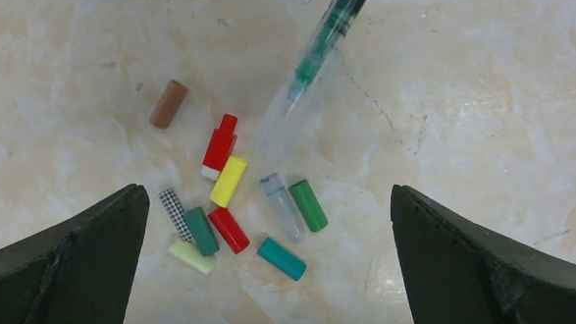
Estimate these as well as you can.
Question: How far must I translate sideways so my jaws align with the brown cap @ (176, 90)?
A: right: 0.057m
B: left: 0.057m
Answer: B

Question: What is the Euclidean distance from the gripper fingertips to the yellow cap @ (235, 164)?
A: 0.195m
B: 0.108m
Answer: B

Question: Distance from the end of the fingers to the green cap @ (302, 193), please.
A: 0.323m
B: 0.104m
C: 0.184m
Answer: B

Question: what's the forward distance to the red cap @ (222, 218) from the fingertips along the approach axis
A: 0.083m
B: 0.052m
Answer: B

Question: Which way, and how far, should the hand shift sideways to be centered on the red cap @ (222, 218)?
A: right: 0.028m
B: left: 0.028m
Answer: B

Question: In the approach direction, what's the distance between the fingertips and the brown cap @ (176, 90)?
A: 0.052m
B: 0.112m
Answer: B

